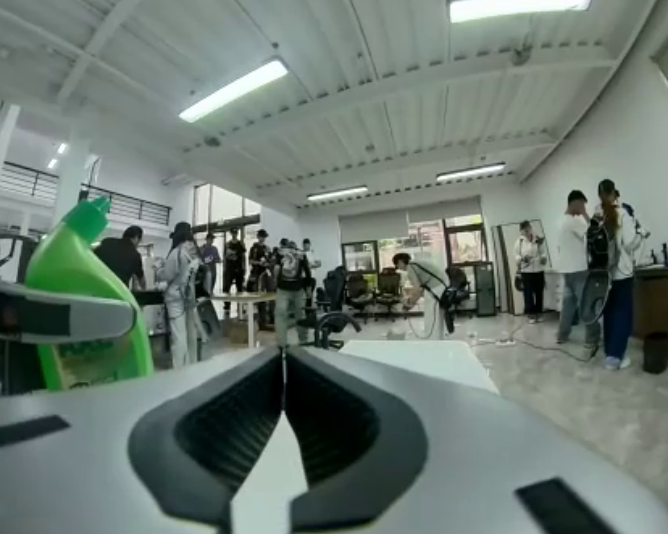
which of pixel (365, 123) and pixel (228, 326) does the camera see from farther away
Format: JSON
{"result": "pixel (228, 326)"}
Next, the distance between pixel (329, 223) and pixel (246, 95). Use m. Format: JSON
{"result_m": 3.57}
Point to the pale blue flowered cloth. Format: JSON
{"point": null}
